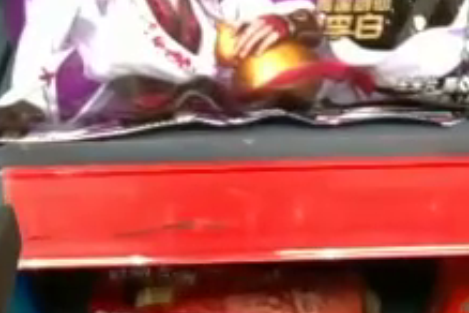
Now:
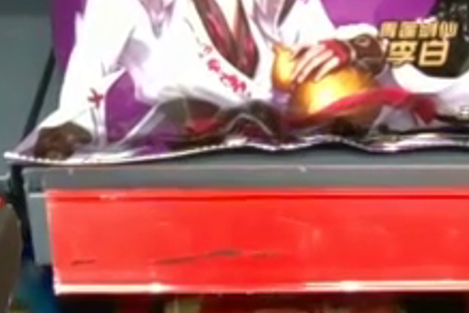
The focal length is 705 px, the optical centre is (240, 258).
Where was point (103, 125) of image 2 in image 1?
[55, 103]
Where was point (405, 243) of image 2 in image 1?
[352, 212]
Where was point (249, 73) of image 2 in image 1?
[193, 50]
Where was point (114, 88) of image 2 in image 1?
[64, 67]
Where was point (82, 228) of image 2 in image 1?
[39, 204]
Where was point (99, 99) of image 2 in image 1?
[50, 77]
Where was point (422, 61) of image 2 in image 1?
[359, 34]
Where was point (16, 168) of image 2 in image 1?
out of view
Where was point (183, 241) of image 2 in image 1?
[137, 214]
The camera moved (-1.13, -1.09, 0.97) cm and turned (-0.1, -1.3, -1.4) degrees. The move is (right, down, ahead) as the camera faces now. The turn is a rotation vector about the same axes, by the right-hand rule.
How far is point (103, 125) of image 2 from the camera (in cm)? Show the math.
In image 1: (55, 103)
Lens distortion: small
Corrected for the turn = (55, 103) rotated by (0.1, 1.3, 1.4) degrees = (76, 98)
Shift in x = 76 - 103 = -27 px
Pixels from centre = 76 - 240 = -164 px
Depth = (focal length * move right - pixels from centre * move ahead) / shift = (705 * (-1.13) - (-164) * 0.97) / (-27) = (-796.65 - (-159.08)) / (-27) = -637.57 / (-27) = 23.6 cm
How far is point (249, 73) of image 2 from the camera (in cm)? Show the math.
In image 1: (193, 50)
Lens distortion: small
Corrected for the turn = (193, 50) rotated by (0.1, 1.3, 1.4) degrees = (214, 48)
Shift in x = 214 - 249 = -35 px
Pixels from centre = 214 - 240 = -26 px
Depth = (focal length * move right - pixels from centre * move ahead) / shift = (705 * (-1.13) - (-26) * 0.97) / (-35) = (-796.65 - (-25.22)) / (-35) = -771.43 / (-35) = 22.0 cm
